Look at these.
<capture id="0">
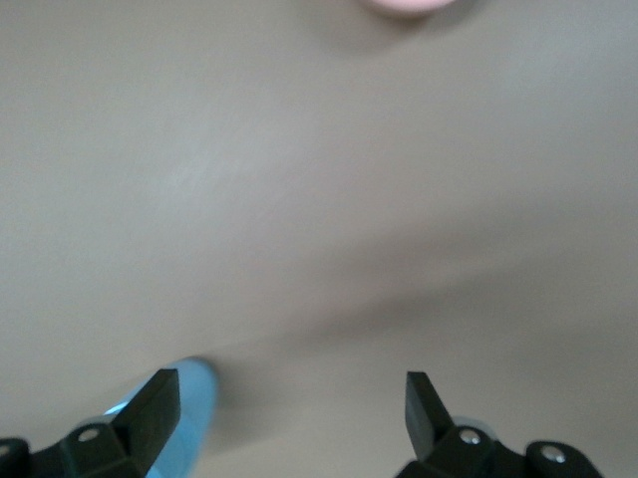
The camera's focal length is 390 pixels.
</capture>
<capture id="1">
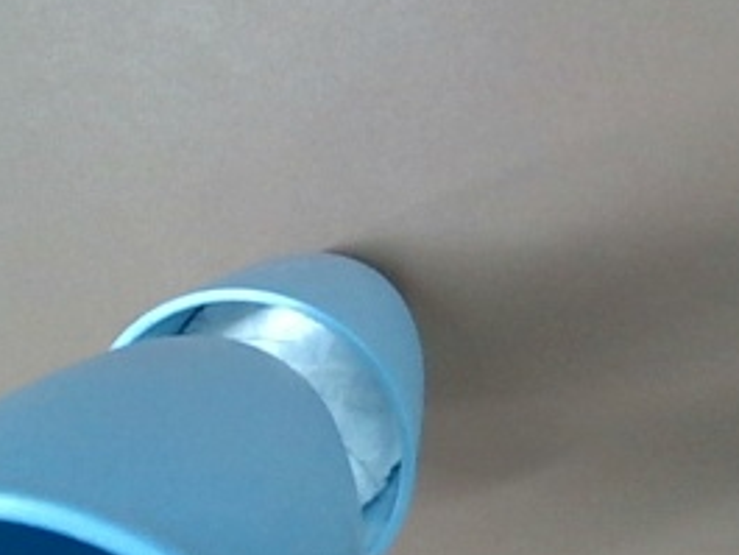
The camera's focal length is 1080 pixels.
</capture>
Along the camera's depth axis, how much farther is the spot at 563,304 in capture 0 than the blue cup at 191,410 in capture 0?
Looks like 6 cm.
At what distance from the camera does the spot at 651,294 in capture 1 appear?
Depth: 33 cm.
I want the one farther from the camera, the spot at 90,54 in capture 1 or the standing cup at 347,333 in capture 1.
My answer is the spot at 90,54 in capture 1.
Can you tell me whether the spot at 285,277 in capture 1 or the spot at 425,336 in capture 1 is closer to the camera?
The spot at 285,277 in capture 1 is the nearer one.
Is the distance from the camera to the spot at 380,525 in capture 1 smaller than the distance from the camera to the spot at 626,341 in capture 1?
yes
